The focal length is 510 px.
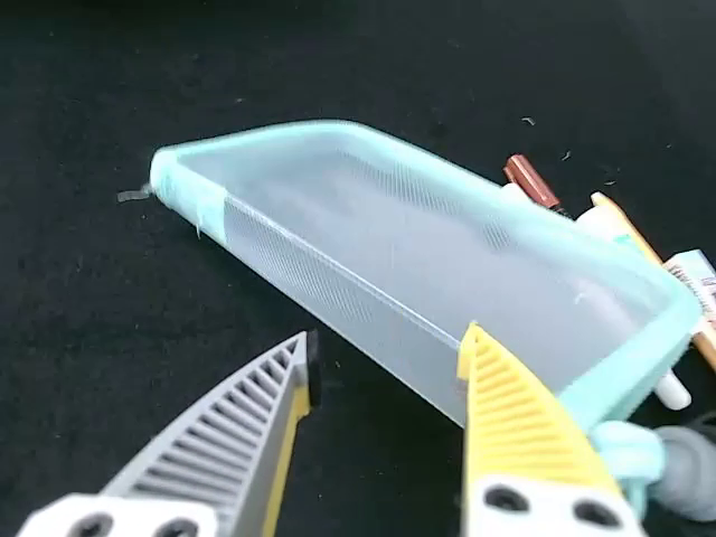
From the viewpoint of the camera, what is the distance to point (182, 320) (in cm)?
23.4

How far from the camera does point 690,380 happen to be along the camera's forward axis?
257mm

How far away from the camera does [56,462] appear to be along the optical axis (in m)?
0.20

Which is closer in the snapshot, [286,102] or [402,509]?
[402,509]

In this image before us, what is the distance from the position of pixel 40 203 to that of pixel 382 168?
17.7 centimetres

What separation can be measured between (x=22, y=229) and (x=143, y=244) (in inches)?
2.38

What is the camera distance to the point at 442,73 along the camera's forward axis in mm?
352

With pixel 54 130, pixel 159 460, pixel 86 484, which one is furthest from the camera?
pixel 54 130

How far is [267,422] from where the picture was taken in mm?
91

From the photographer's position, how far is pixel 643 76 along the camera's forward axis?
0.38 m

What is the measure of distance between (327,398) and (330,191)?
4.12 inches

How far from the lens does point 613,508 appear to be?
6.8 cm

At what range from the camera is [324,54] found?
0.35m

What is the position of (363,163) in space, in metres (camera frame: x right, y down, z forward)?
(0.009, -0.054, 0.280)

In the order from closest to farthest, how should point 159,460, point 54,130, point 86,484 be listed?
point 159,460, point 86,484, point 54,130

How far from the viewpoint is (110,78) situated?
1.028ft

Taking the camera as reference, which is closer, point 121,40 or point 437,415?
point 437,415

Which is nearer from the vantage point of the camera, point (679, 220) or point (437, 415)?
point (437, 415)

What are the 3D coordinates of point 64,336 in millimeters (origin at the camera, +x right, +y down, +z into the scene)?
(-124, 32, 225)

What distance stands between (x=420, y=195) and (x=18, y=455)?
20.8cm

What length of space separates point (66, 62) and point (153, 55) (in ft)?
0.17

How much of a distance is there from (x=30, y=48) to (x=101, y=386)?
0.23 m

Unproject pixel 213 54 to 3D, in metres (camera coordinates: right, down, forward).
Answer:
(-0.088, -0.137, 0.336)
